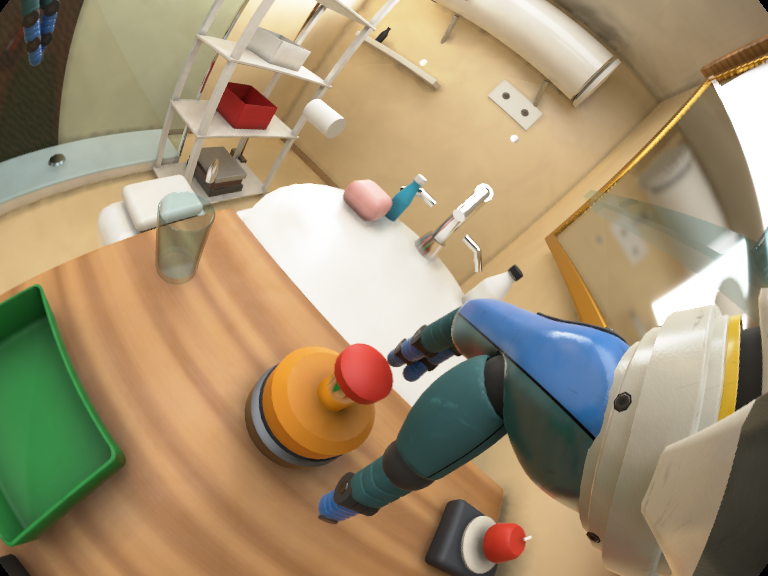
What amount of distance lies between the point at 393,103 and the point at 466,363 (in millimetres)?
2367

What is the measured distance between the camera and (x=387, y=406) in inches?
12.58

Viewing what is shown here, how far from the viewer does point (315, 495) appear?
0.203 m

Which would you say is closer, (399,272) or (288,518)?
(288,518)

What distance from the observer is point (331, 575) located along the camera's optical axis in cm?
15.3

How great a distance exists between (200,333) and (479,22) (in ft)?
7.355

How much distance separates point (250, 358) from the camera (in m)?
0.251

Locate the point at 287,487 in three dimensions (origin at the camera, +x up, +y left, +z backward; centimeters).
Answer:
(-17.2, 8.3, -19.4)

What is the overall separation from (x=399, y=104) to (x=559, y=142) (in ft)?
4.065

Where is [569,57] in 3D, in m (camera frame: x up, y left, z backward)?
(1.336, -1.075, -1.010)

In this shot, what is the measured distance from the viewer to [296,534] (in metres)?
0.168

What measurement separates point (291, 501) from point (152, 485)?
0.117 meters

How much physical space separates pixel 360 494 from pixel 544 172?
2155 millimetres

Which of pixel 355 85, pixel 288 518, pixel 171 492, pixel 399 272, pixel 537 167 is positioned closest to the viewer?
pixel 171 492

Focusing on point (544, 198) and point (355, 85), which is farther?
point (355, 85)

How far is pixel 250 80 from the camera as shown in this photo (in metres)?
1.658

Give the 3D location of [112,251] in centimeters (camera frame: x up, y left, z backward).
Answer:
(3.8, 28.1, -19.8)

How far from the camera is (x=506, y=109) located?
5.268 ft

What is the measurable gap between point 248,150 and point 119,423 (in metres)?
2.419

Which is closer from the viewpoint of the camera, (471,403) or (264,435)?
(471,403)

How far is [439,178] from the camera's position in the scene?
2031 mm

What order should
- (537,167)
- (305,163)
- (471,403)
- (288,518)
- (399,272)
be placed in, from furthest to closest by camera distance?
(305,163)
(537,167)
(399,272)
(288,518)
(471,403)

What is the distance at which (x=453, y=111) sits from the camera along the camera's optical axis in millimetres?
1780
